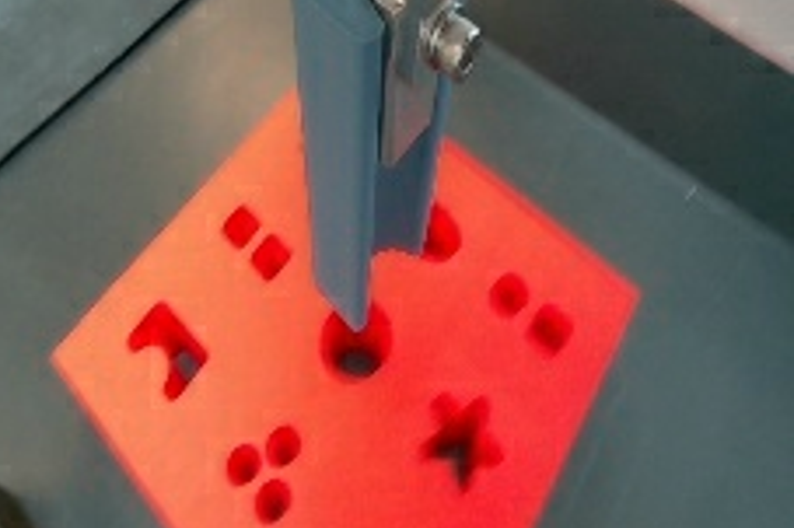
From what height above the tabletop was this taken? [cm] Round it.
32
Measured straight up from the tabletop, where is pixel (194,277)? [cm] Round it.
5
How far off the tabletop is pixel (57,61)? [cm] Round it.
2
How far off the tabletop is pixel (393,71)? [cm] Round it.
23
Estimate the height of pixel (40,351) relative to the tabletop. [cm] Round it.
0
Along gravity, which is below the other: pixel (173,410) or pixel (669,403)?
pixel (669,403)
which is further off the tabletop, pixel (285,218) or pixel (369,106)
pixel (369,106)
